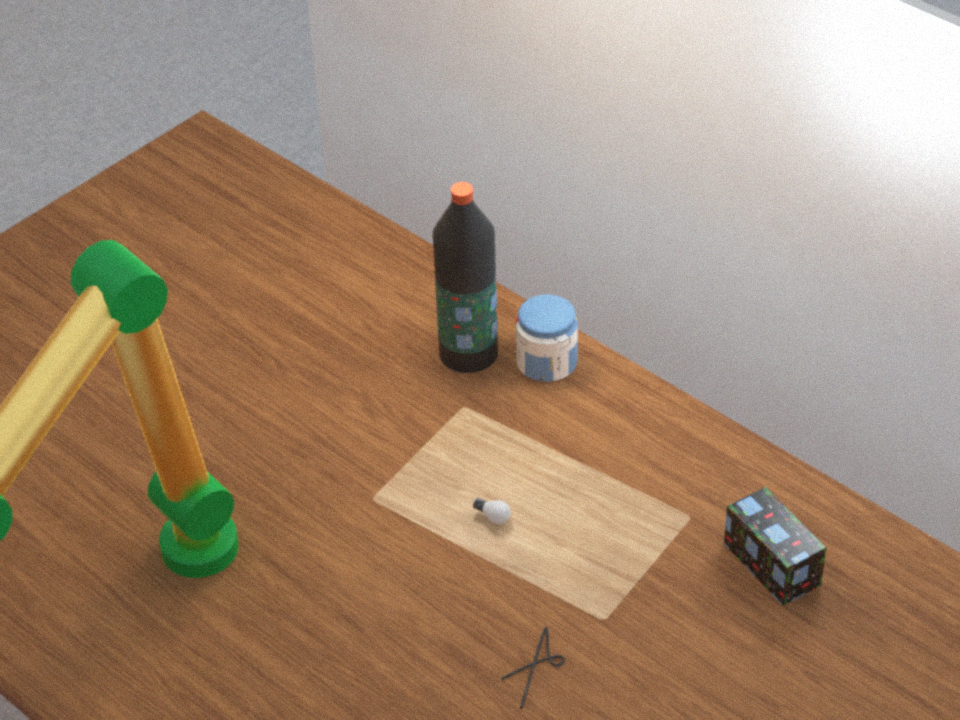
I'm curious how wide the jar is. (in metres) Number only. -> 0.09
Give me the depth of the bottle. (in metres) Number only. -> 2.87
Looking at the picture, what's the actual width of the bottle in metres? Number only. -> 0.09
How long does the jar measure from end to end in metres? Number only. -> 0.12
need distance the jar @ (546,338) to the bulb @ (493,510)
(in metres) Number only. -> 0.29
